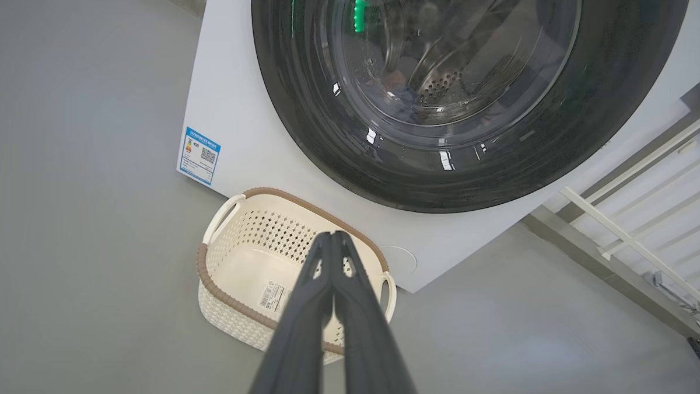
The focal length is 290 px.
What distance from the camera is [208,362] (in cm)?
38.7

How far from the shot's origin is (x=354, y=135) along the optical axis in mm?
410

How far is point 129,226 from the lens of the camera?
445mm

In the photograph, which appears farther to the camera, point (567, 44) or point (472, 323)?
point (472, 323)

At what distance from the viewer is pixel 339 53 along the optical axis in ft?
1.249

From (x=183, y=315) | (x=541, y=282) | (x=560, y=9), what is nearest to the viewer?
(x=560, y=9)

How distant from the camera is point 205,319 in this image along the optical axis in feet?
1.371

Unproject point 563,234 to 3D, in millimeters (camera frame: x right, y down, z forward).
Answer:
(1000, 179, 1358)

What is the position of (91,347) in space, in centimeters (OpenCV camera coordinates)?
(-32.0, 18.7, 33.1)

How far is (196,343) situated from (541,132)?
545mm

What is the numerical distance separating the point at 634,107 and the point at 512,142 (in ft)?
0.424

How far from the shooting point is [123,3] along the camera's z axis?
0.827m

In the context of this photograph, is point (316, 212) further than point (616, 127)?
Yes

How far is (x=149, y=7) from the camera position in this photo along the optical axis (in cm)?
88.2

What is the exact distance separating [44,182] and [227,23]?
1.267ft

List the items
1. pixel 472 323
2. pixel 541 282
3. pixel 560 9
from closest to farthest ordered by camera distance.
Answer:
1. pixel 560 9
2. pixel 472 323
3. pixel 541 282

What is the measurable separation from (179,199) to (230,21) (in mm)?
331

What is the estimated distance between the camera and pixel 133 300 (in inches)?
15.22

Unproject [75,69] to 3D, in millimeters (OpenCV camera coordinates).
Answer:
(-612, -283, 578)

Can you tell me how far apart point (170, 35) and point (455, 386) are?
118.9 cm

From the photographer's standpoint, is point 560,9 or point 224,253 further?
point 224,253

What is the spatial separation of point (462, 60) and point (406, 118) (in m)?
0.103

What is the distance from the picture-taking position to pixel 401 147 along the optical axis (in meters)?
0.430
